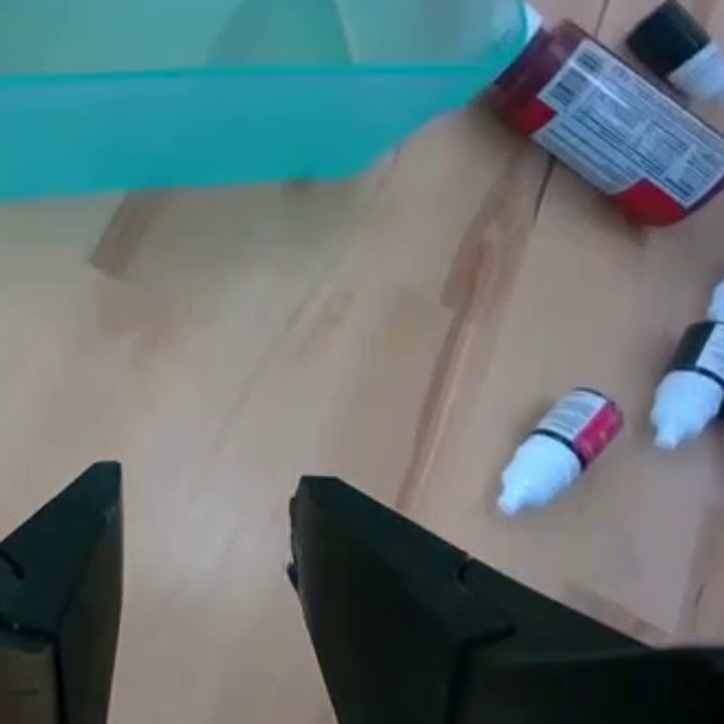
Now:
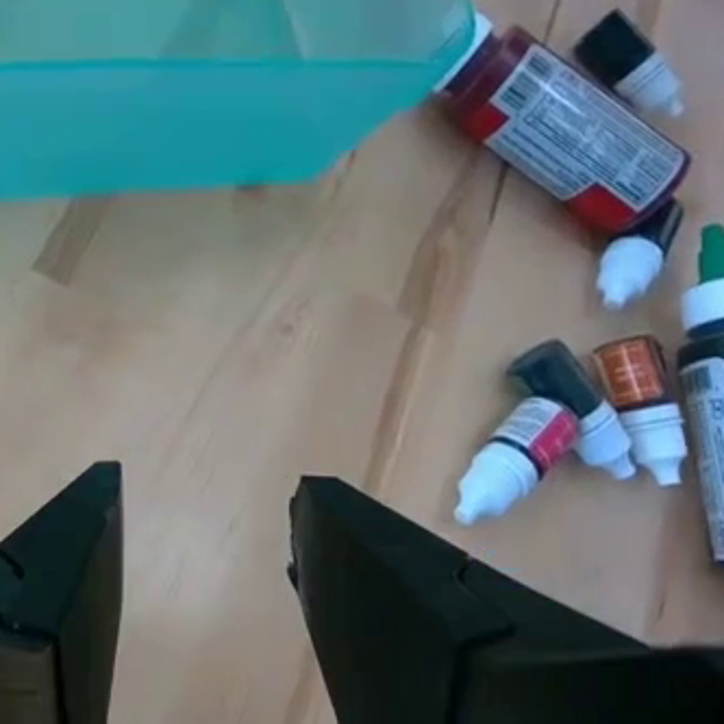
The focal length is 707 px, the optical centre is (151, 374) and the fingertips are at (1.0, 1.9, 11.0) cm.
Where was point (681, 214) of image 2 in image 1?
out of view
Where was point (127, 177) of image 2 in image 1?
[177, 175]
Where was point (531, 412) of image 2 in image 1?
[574, 405]
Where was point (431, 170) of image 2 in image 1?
[477, 165]
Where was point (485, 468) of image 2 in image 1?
[528, 460]
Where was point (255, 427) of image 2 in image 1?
[300, 418]
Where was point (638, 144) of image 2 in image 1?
[689, 140]
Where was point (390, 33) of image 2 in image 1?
[439, 32]
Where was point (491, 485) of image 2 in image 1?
[534, 476]
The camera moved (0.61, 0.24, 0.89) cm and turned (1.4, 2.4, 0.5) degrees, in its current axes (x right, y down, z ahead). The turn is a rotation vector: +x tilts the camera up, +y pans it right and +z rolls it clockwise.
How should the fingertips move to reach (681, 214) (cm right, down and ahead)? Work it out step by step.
Match in image 1: out of view, so can't triangulate
Depth ≈ 24.9 cm
Right of the camera ≈ 19.0 cm
Down from the camera ≈ -5.7 cm
From the fingertips = (right, down, depth) - fingertips = (19.0, -5.7, 24.9) - (1.0, 1.9, 11.0) = (18.0, -7.6, 13.9) cm
Is that point where the fingertips would close? no
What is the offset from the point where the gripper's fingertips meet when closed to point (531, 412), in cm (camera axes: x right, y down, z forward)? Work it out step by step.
Match in image 1: (574, 405)
Lens distortion: small
Corrected for the turn = (574, 405) rotated by (-1.4, -2.4, -0.5) degrees = (536, 418)
Disparity in y = 418 - 412 = 6 px, too small to triangulate
Depth ≈ 21.7 cm
Right of the camera = (x - centre x) · depth / focal length = (531 - 151) · 21.7 / 707 = 11.7 cm
Down from the camera = (y - centre y) · depth / focal length = (412 - 374) · 21.7 / 707 = 1.2 cm
From the fingertips = (right, down, depth) - fingertips = (11.7, 1.2, 21.7) - (1.0, 1.9, 11.0) = (10.7, -0.7, 10.7) cm
Is that point where the fingertips would close? no
